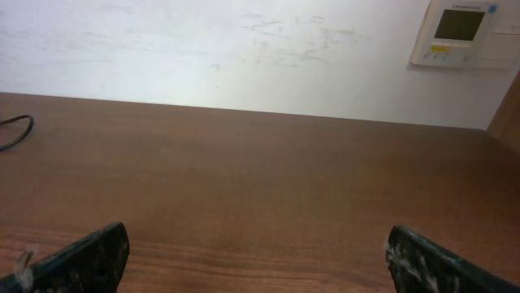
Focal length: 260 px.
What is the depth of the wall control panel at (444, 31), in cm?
52.8
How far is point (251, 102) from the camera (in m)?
0.62
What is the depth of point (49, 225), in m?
0.30
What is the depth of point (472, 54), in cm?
55.1
